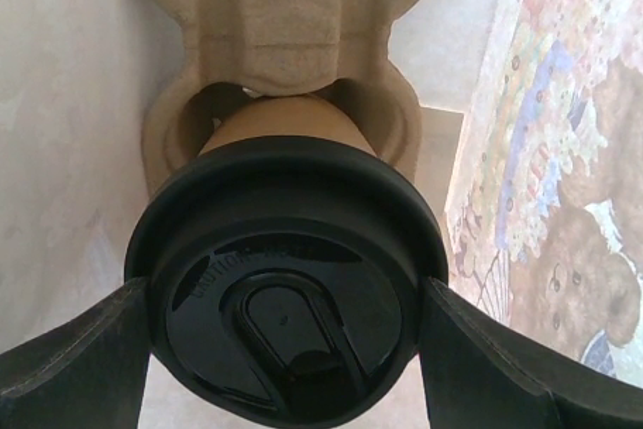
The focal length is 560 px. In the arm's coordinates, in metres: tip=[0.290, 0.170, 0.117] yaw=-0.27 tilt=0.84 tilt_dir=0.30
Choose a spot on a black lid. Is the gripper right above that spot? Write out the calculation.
Black lid: at (285, 250)
Where the gripper would land: (285, 292)
Error right in the picture ~ -0.009 m
Error up in the picture ~ 0.020 m
Picture right, in the arm's axes = (cos(yaw), sin(yaw)) = (cos(-0.27), sin(-0.27)) = (0.964, -0.267)
Picture up, in the arm's axes = (-sin(yaw), cos(yaw)) = (0.267, 0.964)
Move = error right * picture right + error up * picture up = -0.009 * (0.964, -0.267) + 0.020 * (0.267, 0.964) = (-0.003, 0.022) m
Goal = tip + move = (0.290, 0.170) + (-0.003, 0.022) = (0.287, 0.192) m
Distance to move = sqrt((-0.003)**2 + 0.022**2) = 0.022 m
Lined up (within 0.02 m)? 0.022 >= 0.02, so no
